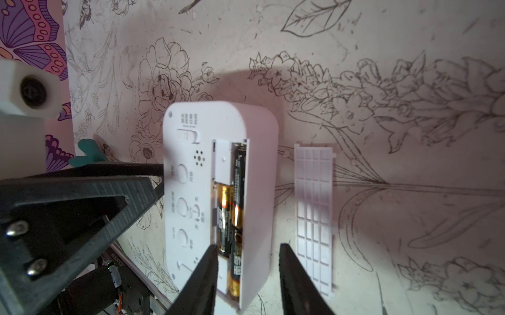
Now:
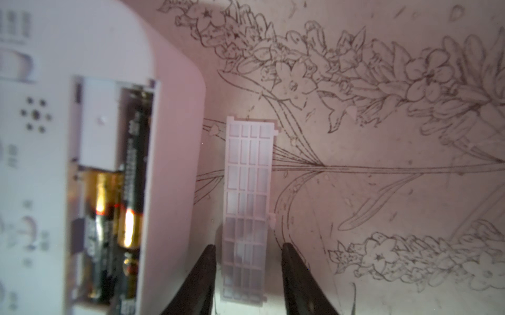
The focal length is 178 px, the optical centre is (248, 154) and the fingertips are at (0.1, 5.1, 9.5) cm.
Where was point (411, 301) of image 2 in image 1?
out of view
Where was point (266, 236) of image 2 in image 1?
[331, 239]
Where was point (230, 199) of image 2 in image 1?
[299, 205]
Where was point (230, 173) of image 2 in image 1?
[298, 186]
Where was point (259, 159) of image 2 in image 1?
[321, 176]
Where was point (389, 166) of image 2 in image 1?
[473, 186]
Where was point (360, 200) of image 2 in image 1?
[434, 220]
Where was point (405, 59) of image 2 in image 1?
[485, 72]
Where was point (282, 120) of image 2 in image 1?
[341, 144]
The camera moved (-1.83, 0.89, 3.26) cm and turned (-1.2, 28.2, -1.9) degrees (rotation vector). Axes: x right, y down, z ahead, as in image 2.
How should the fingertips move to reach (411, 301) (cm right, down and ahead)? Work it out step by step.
Same point in image 1: out of view, so can't triangulate
Estimated depth ≈ 9.4 cm
Right of the camera ≈ 8.7 cm
Down from the camera ≈ 7.3 cm
From the fingertips = (right, down, depth) − fingertips = (8.7, 7.3, 9.4) − (0.1, 5.1, 9.5) = (8.6, 2.2, -0.1) cm
Between the fingers? no
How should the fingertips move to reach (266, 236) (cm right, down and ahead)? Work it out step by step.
Same point in image 1: (331, 239)
Lens distortion: small
With the camera's turn undone = (331, 239) rotated by (1.2, -28.2, 1.9) degrees = (235, 228)
Parallax in x = 235 − 266 = -31 px
Pixels from centre = 235 − 248 = -13 px
Depth = (focal length × move right − pixels from centre × move ahead) ÷ parallax = (178 × (-1.83) − (-13) × 3.26) ÷ (-31) = (-325.74 − (-42.38)) ÷ (-31) = -283.36 ÷ (-31) = 9.1 cm
Right of the camera ≈ 1.0 cm
Down from the camera ≈ 4.0 cm
From the fingertips = (right, down, depth) − fingertips = (1.0, 4.0, 9.1) − (0.1, 5.1, 9.5) = (0.9, -1.1, -0.4) cm
Between the fingers? maybe
